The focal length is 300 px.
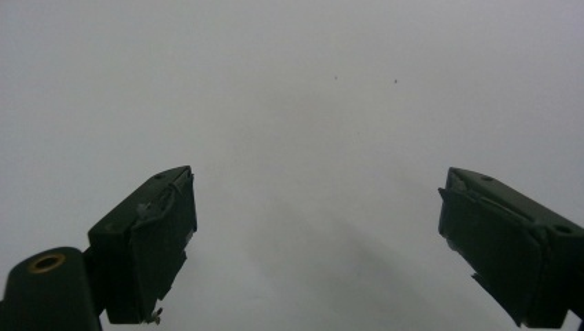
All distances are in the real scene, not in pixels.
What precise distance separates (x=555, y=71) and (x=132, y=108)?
10.40 inches

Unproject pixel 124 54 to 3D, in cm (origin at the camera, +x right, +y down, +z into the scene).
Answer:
(-10.3, -6.8, 18.3)

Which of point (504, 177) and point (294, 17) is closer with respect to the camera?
point (504, 177)

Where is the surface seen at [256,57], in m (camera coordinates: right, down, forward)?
(-0.021, -0.067, 0.186)

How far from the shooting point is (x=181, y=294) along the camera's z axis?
0.386 feet

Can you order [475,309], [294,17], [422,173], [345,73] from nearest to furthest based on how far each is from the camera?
[475,309], [422,173], [345,73], [294,17]

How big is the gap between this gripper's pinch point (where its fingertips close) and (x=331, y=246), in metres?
0.034

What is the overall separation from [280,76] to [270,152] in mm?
54

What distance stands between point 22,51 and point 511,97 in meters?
0.297

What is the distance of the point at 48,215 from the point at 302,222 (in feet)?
0.367

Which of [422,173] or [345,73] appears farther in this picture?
[345,73]

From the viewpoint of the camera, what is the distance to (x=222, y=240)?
0.422 feet

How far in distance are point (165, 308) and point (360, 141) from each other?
11.7 centimetres

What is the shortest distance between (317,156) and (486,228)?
0.293 feet

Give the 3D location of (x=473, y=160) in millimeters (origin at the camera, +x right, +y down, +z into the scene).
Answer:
(95, -2, 156)

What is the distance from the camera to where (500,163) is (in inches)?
6.15

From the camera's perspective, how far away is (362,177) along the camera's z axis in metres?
0.147

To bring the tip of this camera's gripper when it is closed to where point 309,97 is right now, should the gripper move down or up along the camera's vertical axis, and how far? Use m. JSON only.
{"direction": "up", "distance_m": 0.045}

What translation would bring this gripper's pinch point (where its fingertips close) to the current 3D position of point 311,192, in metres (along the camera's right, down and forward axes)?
(0.001, 0.006, 0.030)

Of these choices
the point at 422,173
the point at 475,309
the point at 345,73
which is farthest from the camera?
the point at 345,73

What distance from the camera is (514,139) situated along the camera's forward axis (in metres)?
0.165

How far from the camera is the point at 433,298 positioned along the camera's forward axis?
121mm

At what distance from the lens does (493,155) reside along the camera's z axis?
15.9 cm

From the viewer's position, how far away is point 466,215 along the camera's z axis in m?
0.078

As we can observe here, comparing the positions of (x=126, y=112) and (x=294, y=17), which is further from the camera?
(x=294, y=17)

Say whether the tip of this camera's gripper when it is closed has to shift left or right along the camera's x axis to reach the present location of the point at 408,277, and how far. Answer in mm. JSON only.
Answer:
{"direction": "right", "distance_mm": 40}

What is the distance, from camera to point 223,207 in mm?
136
